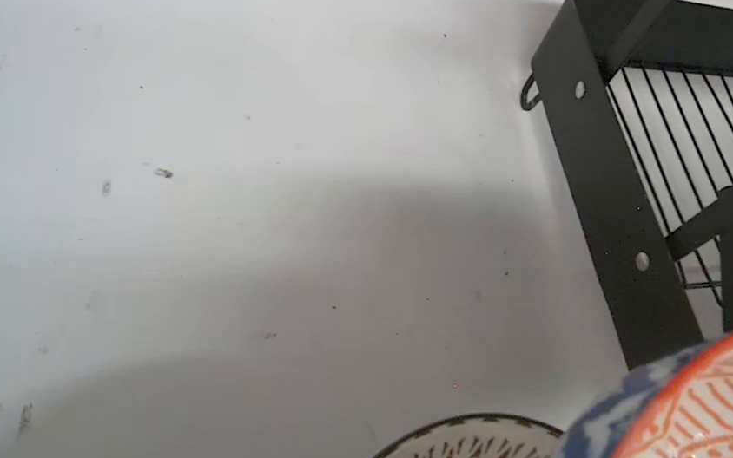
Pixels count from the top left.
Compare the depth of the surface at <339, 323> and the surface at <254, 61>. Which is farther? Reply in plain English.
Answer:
Probably the surface at <254, 61>.
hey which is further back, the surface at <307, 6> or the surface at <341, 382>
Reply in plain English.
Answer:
The surface at <307, 6> is deeper.
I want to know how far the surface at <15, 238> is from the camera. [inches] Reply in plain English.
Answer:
Its depth is about 10.3 inches.
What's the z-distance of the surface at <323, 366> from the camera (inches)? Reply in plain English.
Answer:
Its depth is about 10.2 inches.
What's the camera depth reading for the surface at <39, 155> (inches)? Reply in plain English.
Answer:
Maybe 11.1 inches.
